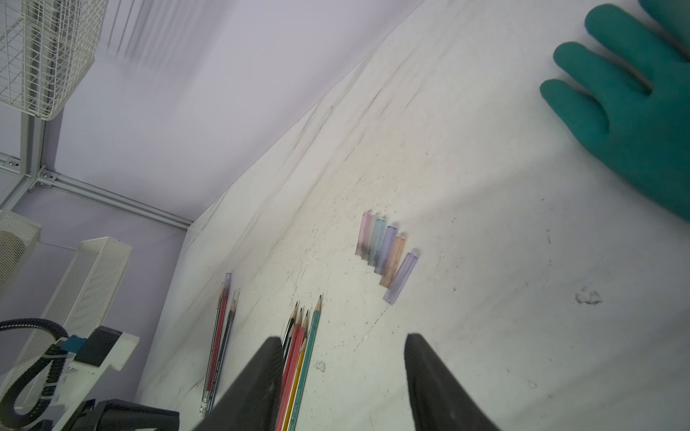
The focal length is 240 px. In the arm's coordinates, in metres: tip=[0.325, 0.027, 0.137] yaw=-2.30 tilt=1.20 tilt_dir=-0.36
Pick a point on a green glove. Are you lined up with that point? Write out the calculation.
Green glove: pixel (607, 128)
Spot straight below the gripper: (459, 365)
Gap right in the picture ≈ 0.128 m
Gap up in the picture ≈ 0.115 m
Picture right, in the arm's axes = (cos(yaw), sin(yaw)) = (cos(-2.30), sin(-2.30)) = (-0.666, -0.746)
Picture up, in the arm's axes = (-sin(yaw), cos(yaw)) = (0.746, -0.666)
Move = gap right * picture right + gap up * picture up = 0.128 * (-0.666, -0.746) + 0.115 * (0.746, -0.666) = (0.001, -0.172) m
New position = tip + move = (0.325, 0.027) + (0.001, -0.172) = (0.326, -0.145) m
Length of the move = sqrt(0.001^2 + (-0.172)^2) = 0.172 m
Lined up (within 0.02 m)? 0.172 >= 0.02, so no
